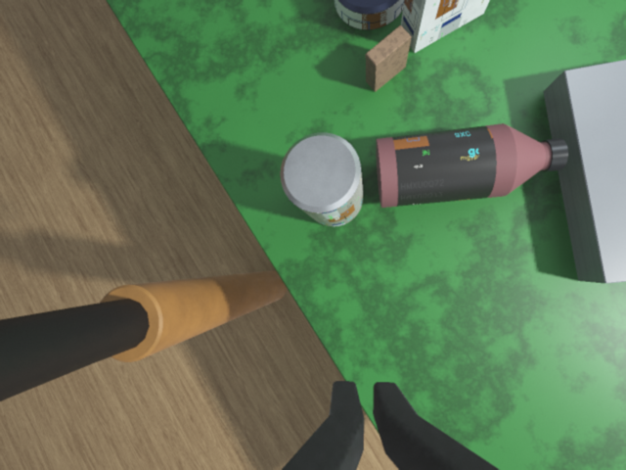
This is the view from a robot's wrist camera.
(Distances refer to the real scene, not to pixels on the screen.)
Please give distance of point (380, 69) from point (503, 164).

~15.5 cm.

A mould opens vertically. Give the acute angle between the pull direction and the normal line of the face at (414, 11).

~90 deg.

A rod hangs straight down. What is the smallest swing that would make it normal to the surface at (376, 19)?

~90 deg.

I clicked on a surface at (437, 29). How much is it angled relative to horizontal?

~90 deg.

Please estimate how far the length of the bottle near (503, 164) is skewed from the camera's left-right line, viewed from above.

~4 deg.

